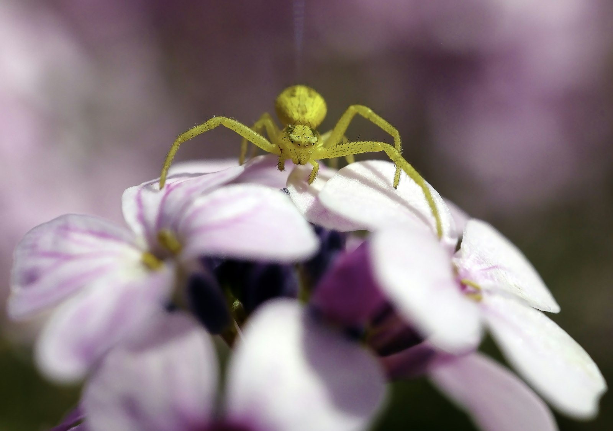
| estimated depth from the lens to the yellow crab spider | 0.069 metres |
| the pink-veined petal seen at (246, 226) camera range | 0.052 metres |
